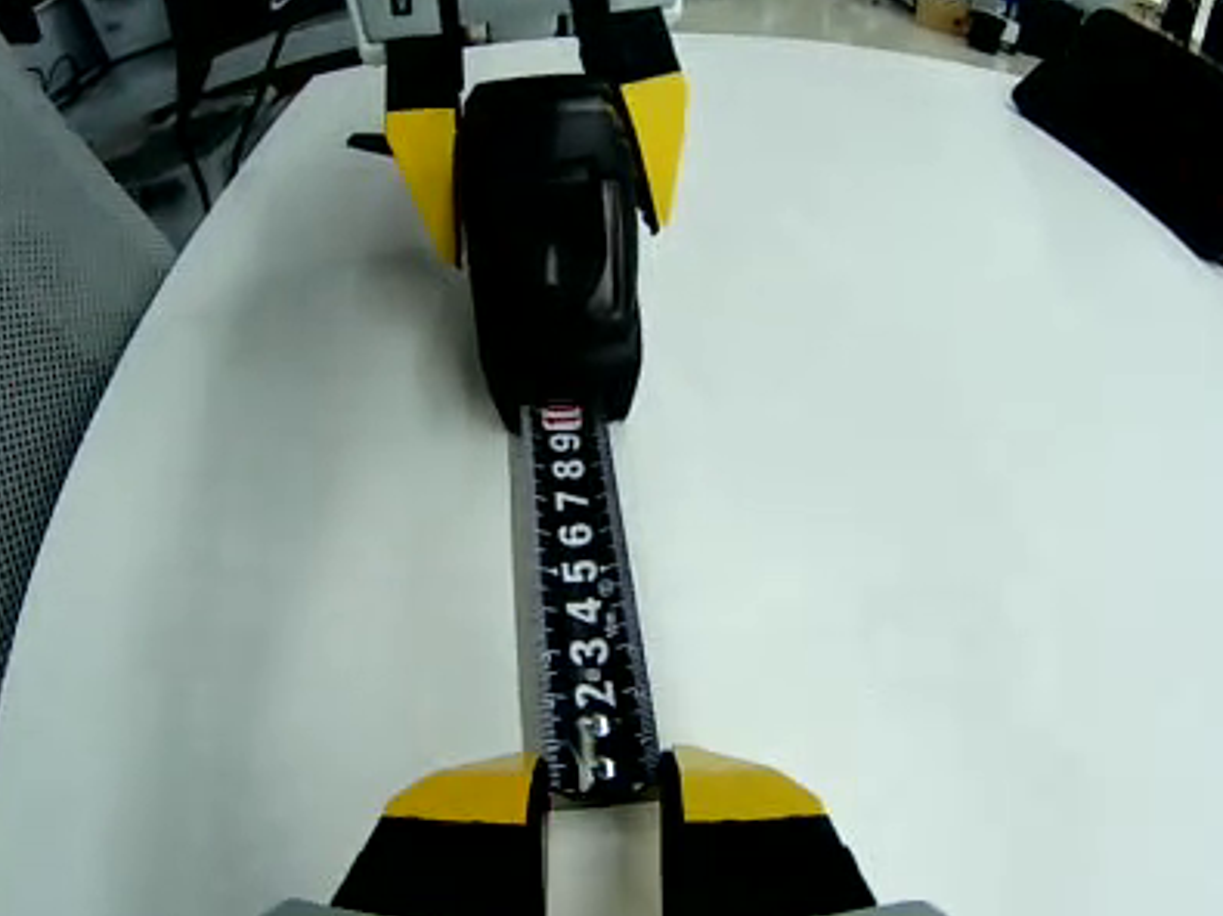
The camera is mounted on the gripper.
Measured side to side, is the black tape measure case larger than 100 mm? no
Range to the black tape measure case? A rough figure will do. 152 mm
